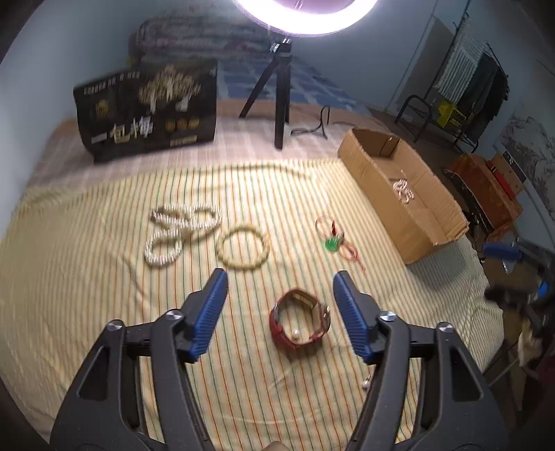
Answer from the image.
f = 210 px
**Question:** For this image, is the camera closer to the small pearl earring @ (365, 383) or not, when compared with the green charm @ (332, 240)? Reply YES or NO.
**Answer:** YES

**Question:** dist the green charm @ (332, 240) to the tripod @ (281, 103) in mm? A rough figure will do. Number only.
**Answer:** 252

**Question:** Along the camera's depth axis, how much farther is the cardboard box @ (409, 222) than the surface at (394, 355) in mm? A rough figure will do. Number only.
**Answer:** 200

**Question:** please estimate depth for the surface at (424, 157)
Answer in mm. A rough figure will do. Number only.
**Answer:** 1419

**Question:** Could you figure out which of the tripod @ (281, 103) and the black printed box @ (149, 111) is farther away?
**Answer:** tripod

